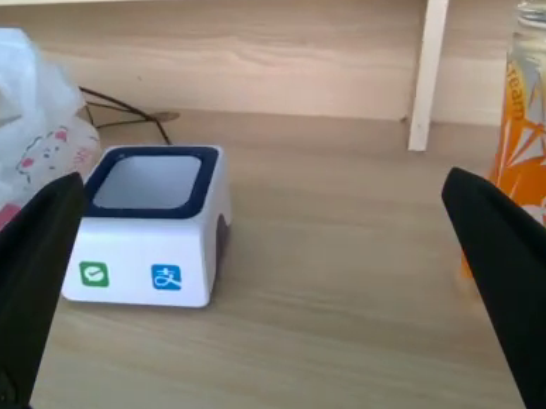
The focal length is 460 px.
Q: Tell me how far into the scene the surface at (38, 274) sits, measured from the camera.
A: Approximately 88 mm
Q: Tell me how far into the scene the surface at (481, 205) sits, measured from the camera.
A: Approximately 105 mm
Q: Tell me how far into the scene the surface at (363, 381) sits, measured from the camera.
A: Approximately 251 mm
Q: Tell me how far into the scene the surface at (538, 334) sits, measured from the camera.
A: Approximately 87 mm
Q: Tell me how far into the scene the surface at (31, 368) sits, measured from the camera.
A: Approximately 84 mm
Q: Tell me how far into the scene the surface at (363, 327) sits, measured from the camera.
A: Approximately 283 mm
